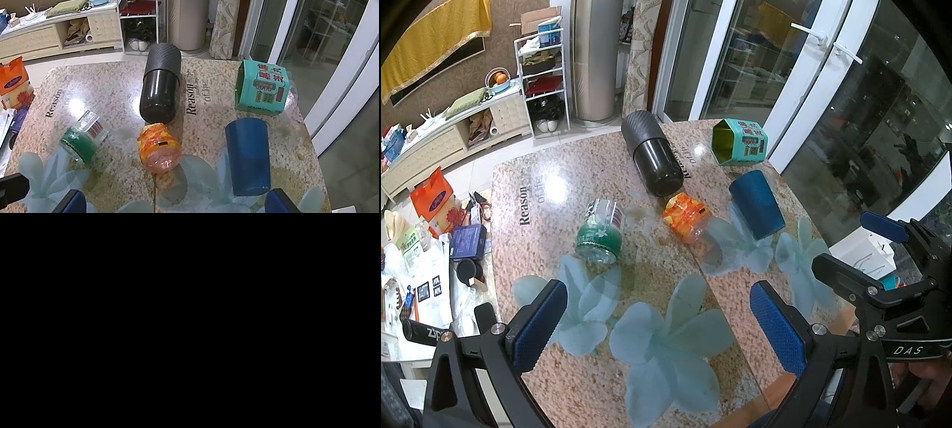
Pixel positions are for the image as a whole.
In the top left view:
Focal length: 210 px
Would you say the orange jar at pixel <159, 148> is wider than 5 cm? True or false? true
